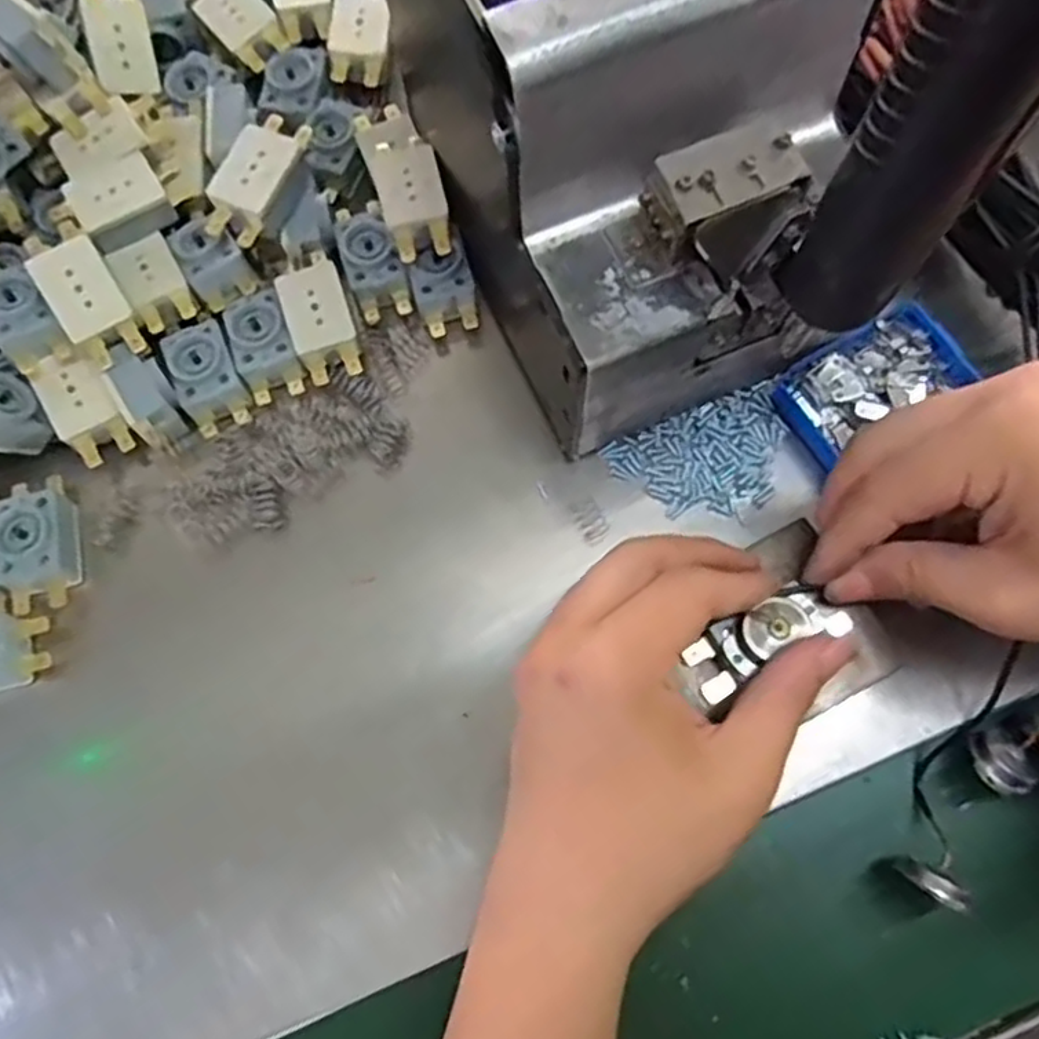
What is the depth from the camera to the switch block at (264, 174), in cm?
33.9
